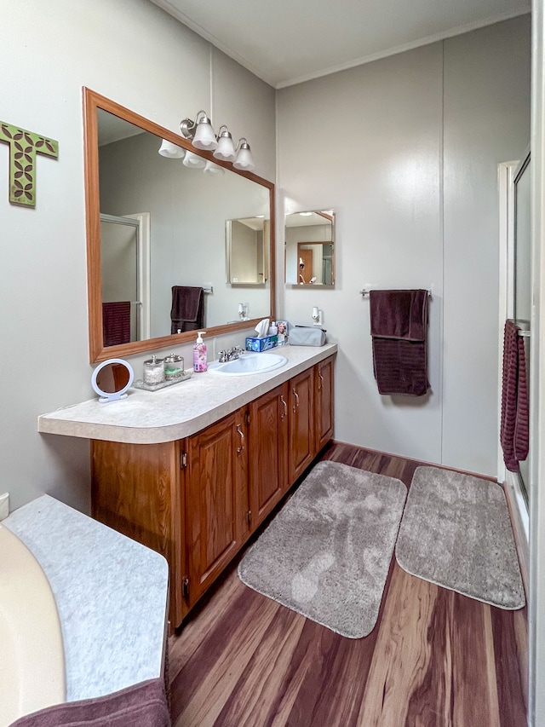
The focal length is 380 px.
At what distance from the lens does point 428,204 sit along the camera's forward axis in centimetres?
247

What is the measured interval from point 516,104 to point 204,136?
1.79 meters

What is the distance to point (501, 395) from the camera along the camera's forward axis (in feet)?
6.98

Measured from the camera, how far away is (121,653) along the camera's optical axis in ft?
2.54

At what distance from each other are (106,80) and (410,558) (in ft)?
8.23

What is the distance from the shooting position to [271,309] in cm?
297

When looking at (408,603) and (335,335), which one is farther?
(335,335)

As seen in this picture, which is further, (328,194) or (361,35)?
(328,194)

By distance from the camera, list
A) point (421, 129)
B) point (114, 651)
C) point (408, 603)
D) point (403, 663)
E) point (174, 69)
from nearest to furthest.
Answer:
point (114, 651) < point (403, 663) < point (408, 603) < point (174, 69) < point (421, 129)

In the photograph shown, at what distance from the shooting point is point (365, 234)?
270 centimetres

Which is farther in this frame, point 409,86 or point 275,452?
point 409,86

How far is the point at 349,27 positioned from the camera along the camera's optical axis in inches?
87.2

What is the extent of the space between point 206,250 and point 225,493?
55.1 inches

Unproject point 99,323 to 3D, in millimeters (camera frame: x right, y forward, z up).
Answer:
(-737, 1623, 170)

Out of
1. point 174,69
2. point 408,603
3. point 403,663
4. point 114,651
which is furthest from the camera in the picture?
point 174,69

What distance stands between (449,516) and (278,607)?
112 cm

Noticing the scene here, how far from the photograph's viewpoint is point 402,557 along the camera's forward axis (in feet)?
5.90

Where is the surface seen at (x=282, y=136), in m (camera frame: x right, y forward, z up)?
(0.07, 2.91, 1.72)

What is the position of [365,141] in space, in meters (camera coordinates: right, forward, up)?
(0.64, 2.63, 1.53)

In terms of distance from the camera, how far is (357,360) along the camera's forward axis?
285cm

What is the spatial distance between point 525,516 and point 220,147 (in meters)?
2.45

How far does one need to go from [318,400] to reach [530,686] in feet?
5.69

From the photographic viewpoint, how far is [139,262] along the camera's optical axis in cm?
183
